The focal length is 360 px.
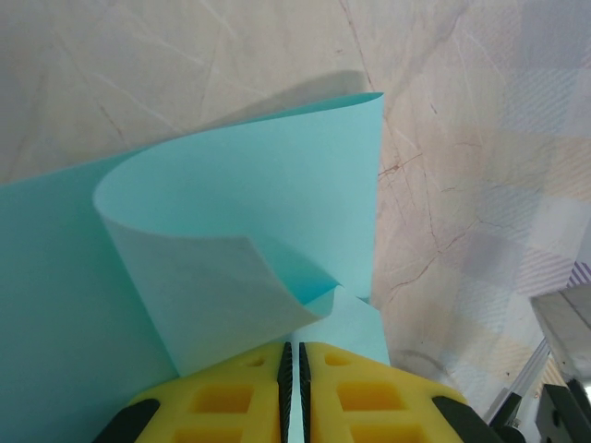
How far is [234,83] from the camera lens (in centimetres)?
6.2

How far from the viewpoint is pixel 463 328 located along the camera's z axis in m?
0.201

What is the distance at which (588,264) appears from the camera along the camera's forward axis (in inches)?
21.03

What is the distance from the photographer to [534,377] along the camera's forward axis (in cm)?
50.5

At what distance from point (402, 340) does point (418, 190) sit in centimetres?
6.4

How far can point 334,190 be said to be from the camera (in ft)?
0.275

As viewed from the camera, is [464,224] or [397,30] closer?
[397,30]

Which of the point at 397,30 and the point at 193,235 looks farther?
the point at 397,30

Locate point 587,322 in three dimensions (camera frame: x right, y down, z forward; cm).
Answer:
(8.8, 2.9, 10.6)

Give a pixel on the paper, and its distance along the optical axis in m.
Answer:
[249,194], 0.068 m

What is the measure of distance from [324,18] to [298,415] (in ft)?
0.328

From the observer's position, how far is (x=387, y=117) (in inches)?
3.74

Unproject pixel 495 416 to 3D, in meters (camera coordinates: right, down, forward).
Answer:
(0.217, 0.206, 0.380)

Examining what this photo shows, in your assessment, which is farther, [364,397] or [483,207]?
[483,207]

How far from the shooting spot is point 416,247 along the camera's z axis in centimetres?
13.0

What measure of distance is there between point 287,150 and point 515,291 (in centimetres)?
26.8

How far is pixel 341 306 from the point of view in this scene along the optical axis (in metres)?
0.101
